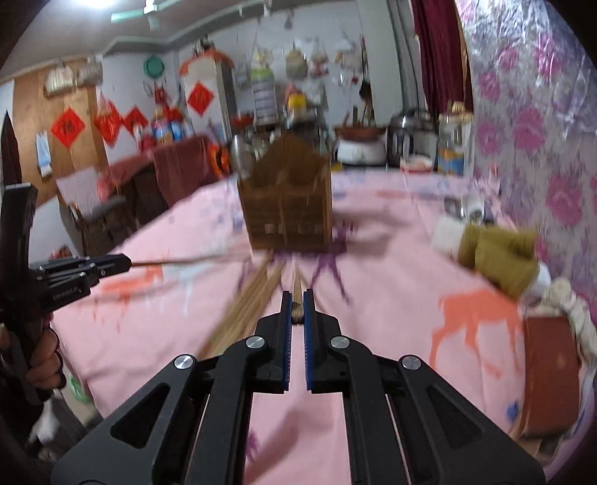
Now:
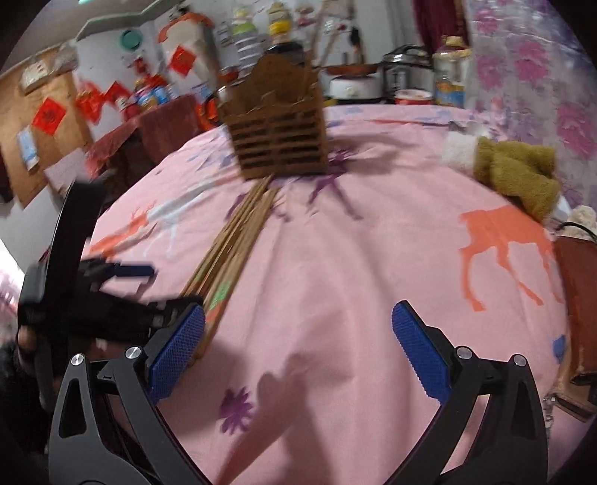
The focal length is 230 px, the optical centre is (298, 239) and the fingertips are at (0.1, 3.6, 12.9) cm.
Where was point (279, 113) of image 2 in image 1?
[290, 194]
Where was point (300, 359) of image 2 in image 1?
[295, 412]
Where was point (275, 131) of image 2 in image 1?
[285, 209]
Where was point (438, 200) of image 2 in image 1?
[422, 284]
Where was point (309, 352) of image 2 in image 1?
[302, 407]
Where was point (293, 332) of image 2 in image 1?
[290, 392]
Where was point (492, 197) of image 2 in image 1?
[472, 281]
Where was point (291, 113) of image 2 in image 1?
[301, 196]
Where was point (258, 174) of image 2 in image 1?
[266, 245]
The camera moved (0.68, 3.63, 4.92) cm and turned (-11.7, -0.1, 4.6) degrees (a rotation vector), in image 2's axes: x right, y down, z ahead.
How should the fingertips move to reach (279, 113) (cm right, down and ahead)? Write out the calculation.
Match in image 1: (290, 194)
Lens distortion: too large to triangulate
Depth by eye ≈ 27.8 cm
Right of the camera ≈ -2.6 cm
Down from the camera ≈ -17.0 cm
Offset = (right, down, depth) - fingertips = (-2.6, -17.0, 27.8) - (0.1, 3.6, 12.9) = (-2.7, -20.6, 14.9) cm
Would closing now pinch that exact spot? no
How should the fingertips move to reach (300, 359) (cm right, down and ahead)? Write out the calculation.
Match in image 1: (295, 412)
Lens distortion: too large to triangulate
Depth by eye ≈ 13.9 cm
Right of the camera ≈ 0.1 cm
Down from the camera ≈ 8.0 cm
Offset = (right, down, depth) - fingertips = (0.1, 8.0, 13.9) - (0.1, 3.6, 12.9) = (0.0, 4.4, 1.0) cm
Would closing now pinch that exact spot? no
